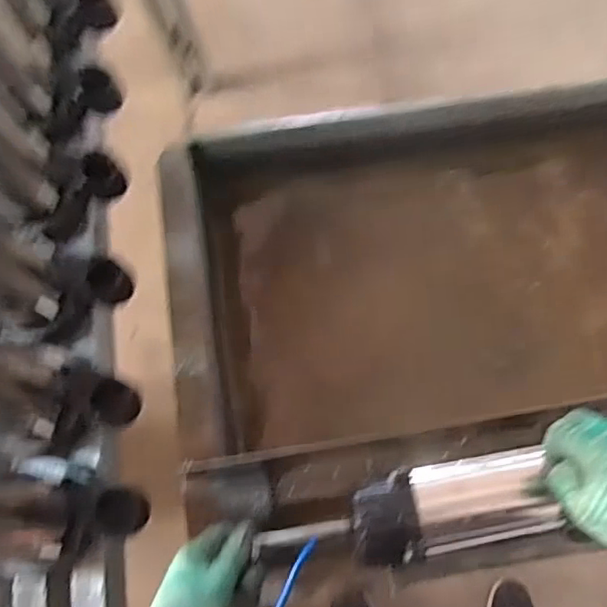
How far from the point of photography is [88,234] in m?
0.784

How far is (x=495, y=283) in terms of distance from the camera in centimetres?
86.5

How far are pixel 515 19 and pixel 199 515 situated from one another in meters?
1.921

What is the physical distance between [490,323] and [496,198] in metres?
0.180

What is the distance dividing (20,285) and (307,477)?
1.191 ft

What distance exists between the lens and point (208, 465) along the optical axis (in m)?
0.627

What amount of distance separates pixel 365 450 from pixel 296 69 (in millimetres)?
1551

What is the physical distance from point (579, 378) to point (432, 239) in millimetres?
303

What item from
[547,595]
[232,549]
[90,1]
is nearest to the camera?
[232,549]

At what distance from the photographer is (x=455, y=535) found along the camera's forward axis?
1.648 feet

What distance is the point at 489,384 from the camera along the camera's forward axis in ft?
2.759

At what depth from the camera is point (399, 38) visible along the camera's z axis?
1.989 meters

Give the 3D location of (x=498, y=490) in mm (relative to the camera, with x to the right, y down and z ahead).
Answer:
(179, 171, 498)

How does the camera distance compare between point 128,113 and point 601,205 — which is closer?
point 601,205

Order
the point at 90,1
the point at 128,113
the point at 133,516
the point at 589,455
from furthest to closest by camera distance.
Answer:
1. the point at 128,113
2. the point at 90,1
3. the point at 133,516
4. the point at 589,455

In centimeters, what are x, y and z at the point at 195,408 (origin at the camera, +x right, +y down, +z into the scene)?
(-11.9, 12.5, 67.5)

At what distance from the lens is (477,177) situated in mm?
865

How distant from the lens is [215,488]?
2.019ft

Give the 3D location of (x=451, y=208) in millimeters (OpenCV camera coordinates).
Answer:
(221, -131, 877)

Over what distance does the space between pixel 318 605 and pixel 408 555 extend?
2.846ft

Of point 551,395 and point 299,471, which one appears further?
point 551,395

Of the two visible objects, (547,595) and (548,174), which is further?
(547,595)

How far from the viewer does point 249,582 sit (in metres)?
0.502
